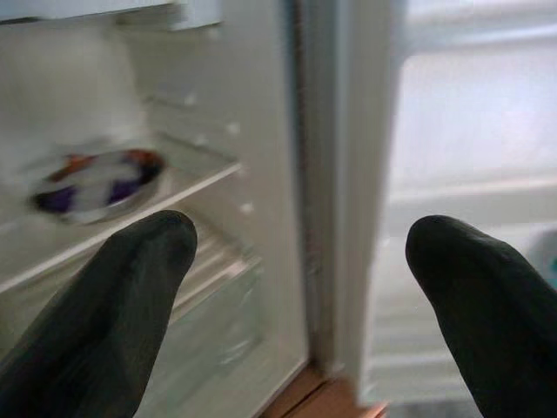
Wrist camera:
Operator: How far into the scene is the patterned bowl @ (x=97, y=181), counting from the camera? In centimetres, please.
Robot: about 42 cm
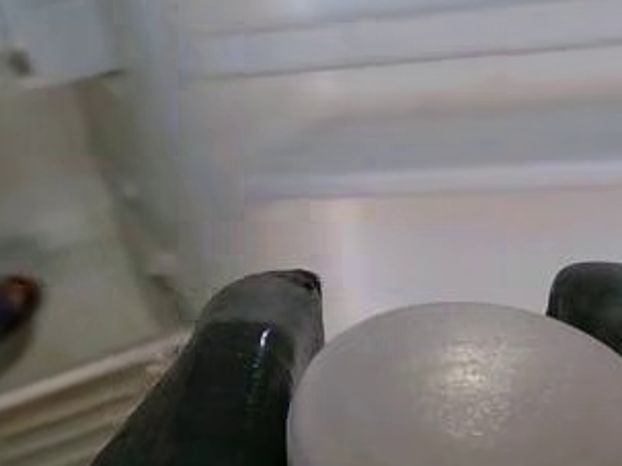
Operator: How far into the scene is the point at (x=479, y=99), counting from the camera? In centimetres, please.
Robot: about 29 cm
